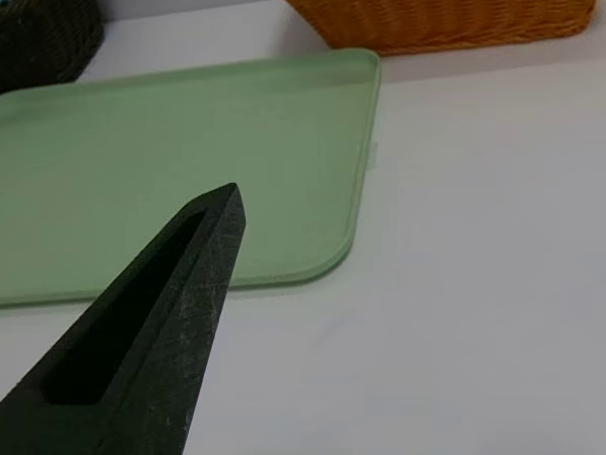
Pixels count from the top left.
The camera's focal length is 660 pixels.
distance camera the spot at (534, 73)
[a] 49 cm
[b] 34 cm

[a] 49 cm

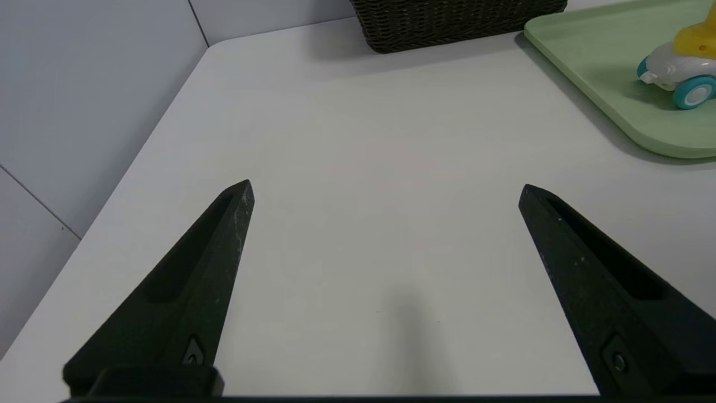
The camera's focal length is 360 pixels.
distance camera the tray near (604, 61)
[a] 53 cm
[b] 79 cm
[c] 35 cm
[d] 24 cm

[c] 35 cm

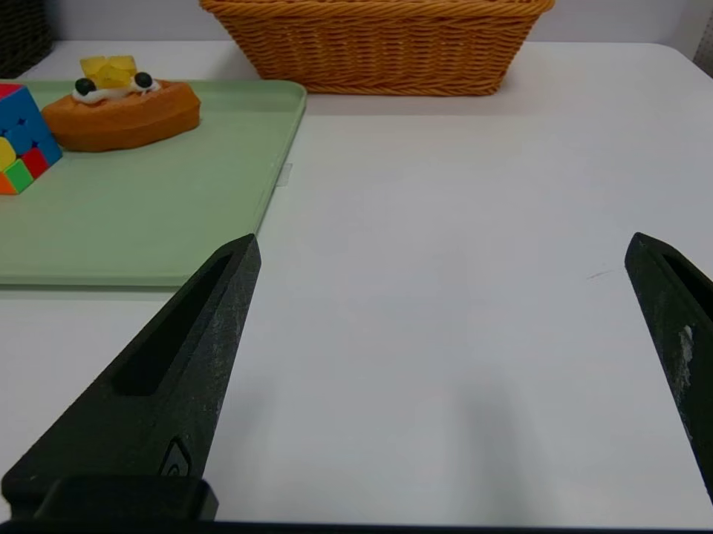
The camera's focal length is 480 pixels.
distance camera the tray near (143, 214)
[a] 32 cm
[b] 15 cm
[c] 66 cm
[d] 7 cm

[a] 32 cm

